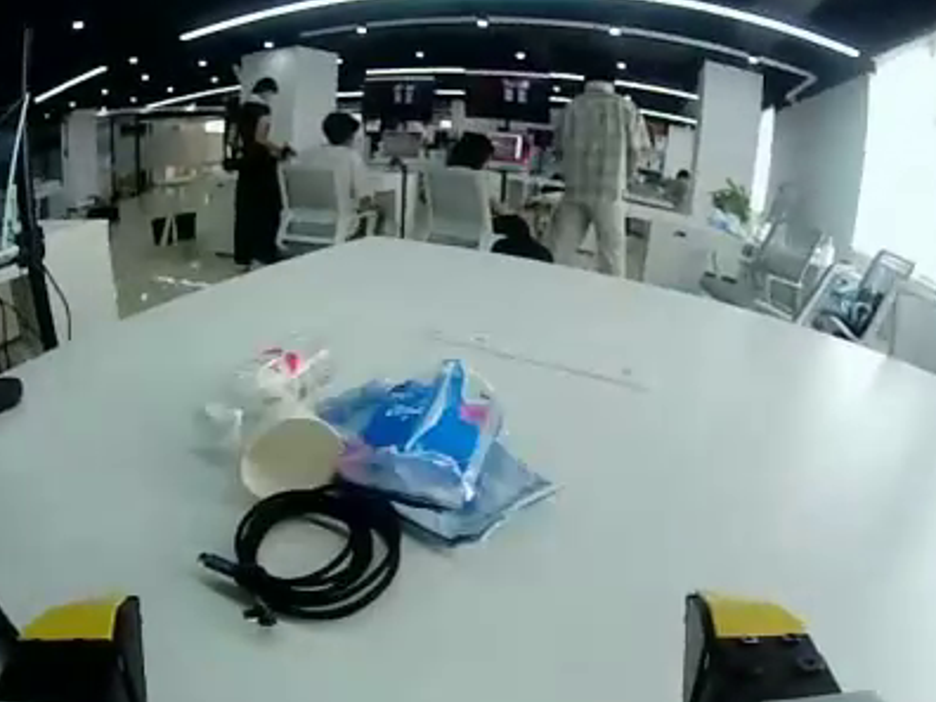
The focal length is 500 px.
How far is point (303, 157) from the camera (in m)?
2.976
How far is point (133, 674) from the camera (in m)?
0.076
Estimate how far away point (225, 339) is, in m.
0.634
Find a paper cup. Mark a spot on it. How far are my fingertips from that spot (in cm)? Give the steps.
Where the fingertips would meet: pixel (453, 590), depth: about 12.8 cm
Paper cup: pixel (291, 455), depth: about 35.5 cm
Ahead = object depth - fingertip depth = 35.5 - 12.8 = 22.7 cm
Right of the fingertips: about -9.9 cm
Down from the fingertips: about -0.6 cm
Distance = sqrt(ahead^2 + right^2 + down^2) = sqrt(22.7^2 + (-9.9)^2 + (-0.6)^2) = 24.8 cm
